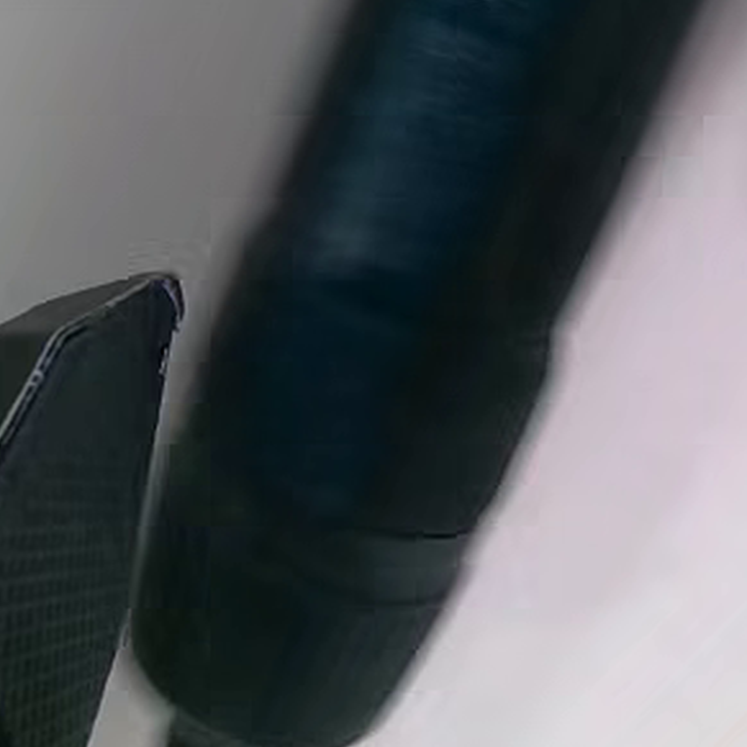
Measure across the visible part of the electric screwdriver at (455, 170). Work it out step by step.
Physical size: about 3.2 cm
Edge pixels: (312, 106), (596, 233)
Apparent size = sqrt((596 - 312)^2 + (233 - 106)^2) = 311 px
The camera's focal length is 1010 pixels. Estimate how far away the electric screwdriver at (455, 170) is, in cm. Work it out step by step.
Depth = focal length * physical size / apparent size = 1010 * 3.2 / 311 = 10.4 cm
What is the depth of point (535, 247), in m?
0.103
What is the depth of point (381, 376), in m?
0.101
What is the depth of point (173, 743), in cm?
12.2
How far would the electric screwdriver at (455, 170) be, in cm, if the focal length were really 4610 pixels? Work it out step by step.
Depth = focal length * physical size / apparent size = 4610 * 3.2 / 311 = 47.4 cm
